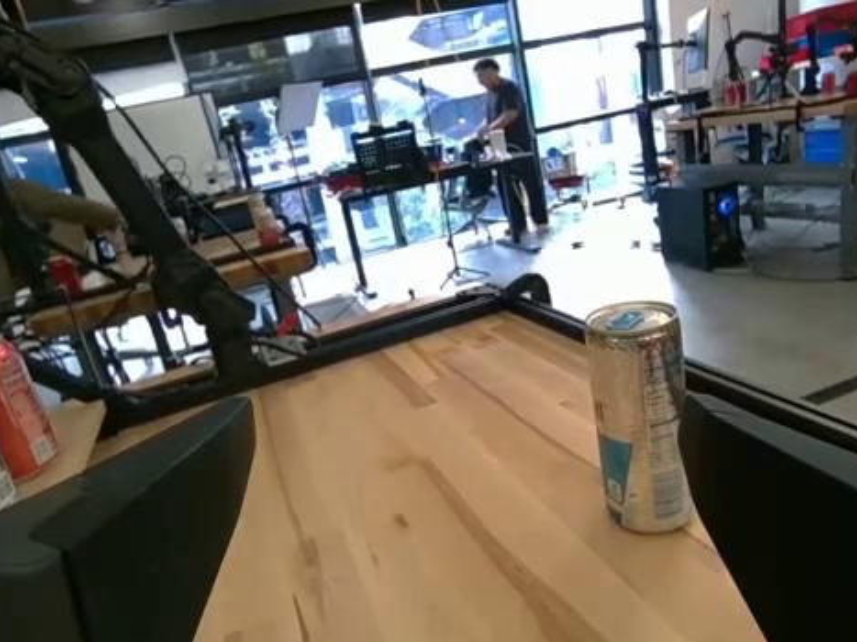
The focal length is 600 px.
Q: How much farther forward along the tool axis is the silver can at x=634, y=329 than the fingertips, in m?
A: 0.21 m.
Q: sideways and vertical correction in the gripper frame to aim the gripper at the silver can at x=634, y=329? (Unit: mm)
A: 104 mm right and 57 mm down.
